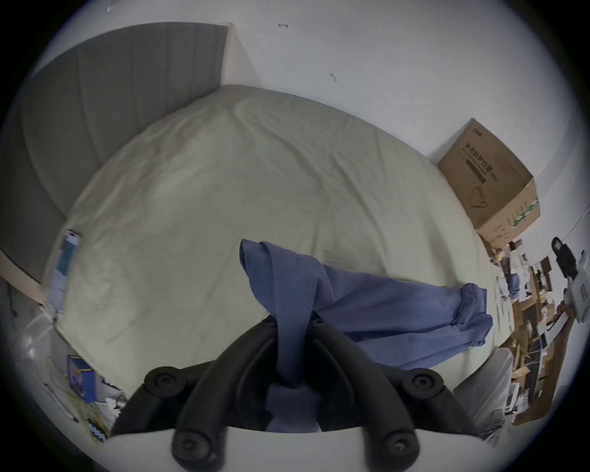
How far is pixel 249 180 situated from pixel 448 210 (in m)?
0.767

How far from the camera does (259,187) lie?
0.997ft

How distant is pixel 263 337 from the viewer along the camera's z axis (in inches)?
3.00

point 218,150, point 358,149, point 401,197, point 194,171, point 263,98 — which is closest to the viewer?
point 194,171

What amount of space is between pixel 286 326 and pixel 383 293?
0.662 feet

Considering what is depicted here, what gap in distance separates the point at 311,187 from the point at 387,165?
0.376m

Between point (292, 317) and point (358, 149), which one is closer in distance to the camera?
point (292, 317)

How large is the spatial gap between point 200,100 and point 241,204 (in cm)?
63.3

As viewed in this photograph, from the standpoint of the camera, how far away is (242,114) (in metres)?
0.457

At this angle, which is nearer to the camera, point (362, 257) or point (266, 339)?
point (266, 339)

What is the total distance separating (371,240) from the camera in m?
0.312

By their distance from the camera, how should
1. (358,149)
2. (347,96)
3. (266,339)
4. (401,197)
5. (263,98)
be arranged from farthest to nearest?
(347,96)
(263,98)
(358,149)
(401,197)
(266,339)

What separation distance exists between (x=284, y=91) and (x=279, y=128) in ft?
1.829

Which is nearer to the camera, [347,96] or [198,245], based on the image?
[198,245]

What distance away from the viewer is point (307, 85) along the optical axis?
0.707 metres

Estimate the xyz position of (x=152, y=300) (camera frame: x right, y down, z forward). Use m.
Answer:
(-0.181, 0.081, 0.164)

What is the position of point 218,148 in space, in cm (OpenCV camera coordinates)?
(-17.3, -19.8, 33.6)

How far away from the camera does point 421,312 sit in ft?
0.762

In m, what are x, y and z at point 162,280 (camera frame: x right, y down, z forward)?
(-0.173, 0.057, 0.181)

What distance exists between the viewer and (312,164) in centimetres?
38.3

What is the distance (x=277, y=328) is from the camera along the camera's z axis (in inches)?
3.43

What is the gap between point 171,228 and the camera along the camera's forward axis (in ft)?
0.721

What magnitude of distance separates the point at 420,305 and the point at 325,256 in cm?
19.6
